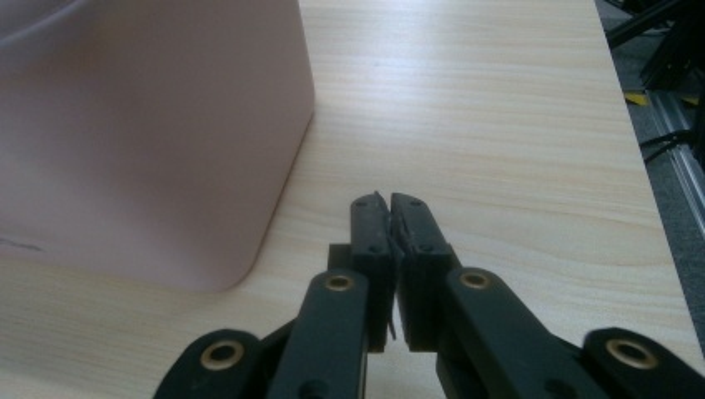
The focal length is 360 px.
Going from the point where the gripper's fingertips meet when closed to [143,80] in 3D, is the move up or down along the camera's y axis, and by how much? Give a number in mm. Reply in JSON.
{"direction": "up", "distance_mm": 37}

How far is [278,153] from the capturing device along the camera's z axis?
0.597 ft

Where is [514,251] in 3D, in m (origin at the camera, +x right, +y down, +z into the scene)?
(0.075, 0.024, 0.166)

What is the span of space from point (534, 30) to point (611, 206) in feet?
0.517

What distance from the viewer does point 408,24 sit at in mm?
287

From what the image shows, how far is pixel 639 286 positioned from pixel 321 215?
0.474 ft

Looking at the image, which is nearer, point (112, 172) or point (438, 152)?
point (112, 172)

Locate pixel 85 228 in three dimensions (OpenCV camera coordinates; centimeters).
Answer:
(-9.2, 1.0, 12.4)

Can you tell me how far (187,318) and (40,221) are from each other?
6.8 centimetres

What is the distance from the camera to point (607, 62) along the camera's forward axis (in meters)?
0.237

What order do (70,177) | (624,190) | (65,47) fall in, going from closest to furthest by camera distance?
(65,47)
(70,177)
(624,190)

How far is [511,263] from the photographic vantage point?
6.43 inches

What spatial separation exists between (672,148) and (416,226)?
1206mm

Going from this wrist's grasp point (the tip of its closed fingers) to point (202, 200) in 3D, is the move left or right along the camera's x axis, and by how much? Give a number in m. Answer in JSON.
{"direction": "left", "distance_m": 0.062}

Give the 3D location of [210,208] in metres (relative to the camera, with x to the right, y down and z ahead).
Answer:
(-0.052, 0.003, 0.133)

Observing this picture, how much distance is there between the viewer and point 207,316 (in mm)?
162

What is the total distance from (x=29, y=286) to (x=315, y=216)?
0.148 metres

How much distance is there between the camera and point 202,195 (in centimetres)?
12.7

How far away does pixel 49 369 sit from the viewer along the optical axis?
6.12 inches

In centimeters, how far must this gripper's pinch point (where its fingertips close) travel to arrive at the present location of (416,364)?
6.7

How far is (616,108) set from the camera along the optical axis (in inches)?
8.37

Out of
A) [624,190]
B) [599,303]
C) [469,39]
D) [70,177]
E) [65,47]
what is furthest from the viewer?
[469,39]

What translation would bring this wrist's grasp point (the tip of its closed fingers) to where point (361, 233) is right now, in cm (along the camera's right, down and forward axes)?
(-0.7, 0.2, -2.5)

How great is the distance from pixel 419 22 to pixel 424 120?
0.371 ft

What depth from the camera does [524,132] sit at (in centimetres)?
20.9

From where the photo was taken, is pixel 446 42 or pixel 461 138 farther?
pixel 446 42

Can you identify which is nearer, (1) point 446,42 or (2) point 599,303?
(2) point 599,303
